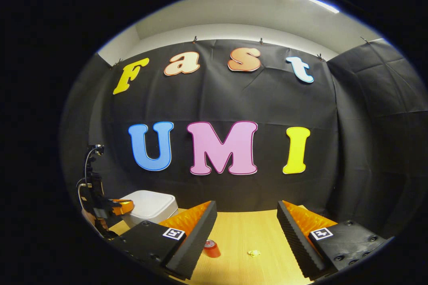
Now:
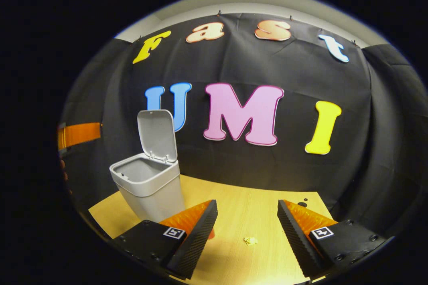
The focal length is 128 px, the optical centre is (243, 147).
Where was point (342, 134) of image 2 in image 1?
[314, 151]
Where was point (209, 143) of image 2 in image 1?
[196, 178]
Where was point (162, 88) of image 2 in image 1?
[145, 126]
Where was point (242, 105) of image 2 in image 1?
[222, 142]
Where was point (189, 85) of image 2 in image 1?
[171, 124]
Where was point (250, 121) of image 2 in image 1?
[231, 155]
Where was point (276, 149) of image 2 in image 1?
[258, 176]
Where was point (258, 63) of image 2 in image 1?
[232, 100]
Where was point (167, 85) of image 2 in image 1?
[150, 123]
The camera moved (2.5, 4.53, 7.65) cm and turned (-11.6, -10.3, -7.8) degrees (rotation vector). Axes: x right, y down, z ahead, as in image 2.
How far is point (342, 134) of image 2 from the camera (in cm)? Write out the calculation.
In image 1: (314, 151)
Lens distortion: too large to triangulate
Estimated depth ≈ 56.6 cm
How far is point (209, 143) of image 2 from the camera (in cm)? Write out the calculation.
In image 1: (196, 178)
Lens distortion: too large to triangulate
Estimated depth ≈ 63.2 cm
